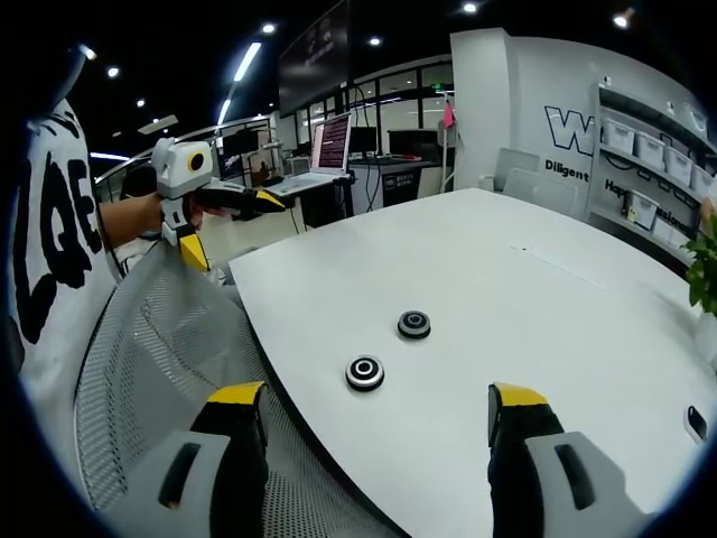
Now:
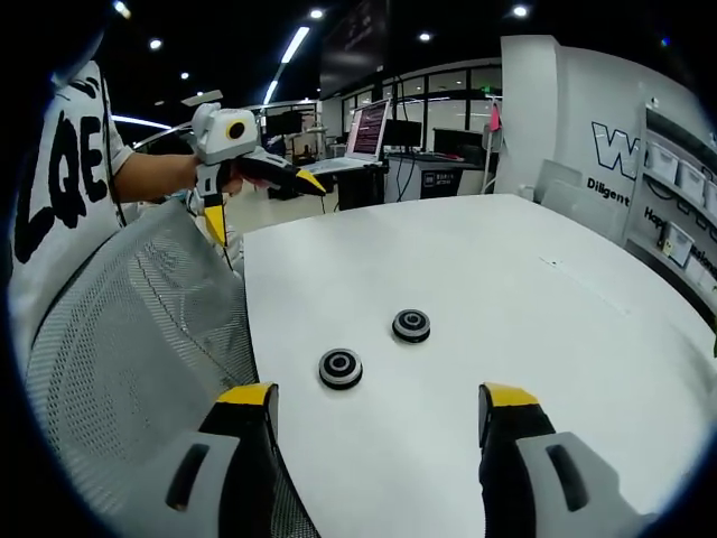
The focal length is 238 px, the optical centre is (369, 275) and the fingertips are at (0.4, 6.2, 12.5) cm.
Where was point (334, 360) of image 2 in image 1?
[359, 365]
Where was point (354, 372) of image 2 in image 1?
[377, 375]
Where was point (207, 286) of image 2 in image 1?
[203, 315]
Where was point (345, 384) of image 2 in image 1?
[370, 386]
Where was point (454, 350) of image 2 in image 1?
[454, 341]
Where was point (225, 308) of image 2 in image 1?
[221, 334]
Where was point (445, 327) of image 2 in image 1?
[442, 322]
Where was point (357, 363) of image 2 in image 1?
[379, 366]
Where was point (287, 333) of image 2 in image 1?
[303, 349]
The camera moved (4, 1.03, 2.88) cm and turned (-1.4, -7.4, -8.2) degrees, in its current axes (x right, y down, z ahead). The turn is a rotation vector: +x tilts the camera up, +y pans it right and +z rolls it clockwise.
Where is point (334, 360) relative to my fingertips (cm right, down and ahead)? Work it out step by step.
Match in image 1: (359, 365)
Lens distortion: small
With the camera's turn undone = (359, 365) rotated by (1.4, 7.4, 8.2) degrees = (377, 358)
Shift in x = 377 − 334 = 43 px
Pixels from centre = 377 − 369 = 8 px
Depth = (focal length × move right − pixels from centre × move ahead) / shift = (238 × 4 − 8 × 2.88) / 43 = (952 − 23.04) / 43 = 928.96 / 43 = 21.6 cm
Right of the camera ≈ -3.3 cm
Down from the camera ≈ 8.1 cm
Offset = (right, down, depth) − fingertips = (-3.3, 8.1, 21.6) − (0.4, 6.2, 12.5) = (-3.7, 1.9, 9.1) cm
Would the fingertips close on that exact spot? no
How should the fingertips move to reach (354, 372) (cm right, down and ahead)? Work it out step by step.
Match in image 1: (377, 375)
Lens distortion: small
With the camera's turn undone = (377, 375) rotated by (1.4, 7.4, 8.2) degrees = (394, 371)
Shift in x = 394 − 354 = 40 px
Pixels from centre = 394 − 369 = 25 px
Depth = (focal length × move right − pixels from centre × move ahead) / shift = (238 × 4 − 25 × 2.88) / 40 = (952 − 72) / 40 = 880 / 40 = 22.0 cm
Right of the camera ≈ -1.4 cm
Down from the camera ≈ 9.5 cm
Offset = (right, down, depth) − fingertips = (-1.4, 9.5, 22.0) − (0.4, 6.2, 12.5) = (-1.8, 3.3, 9.5) cm
Would the fingertips close on that exact spot? no
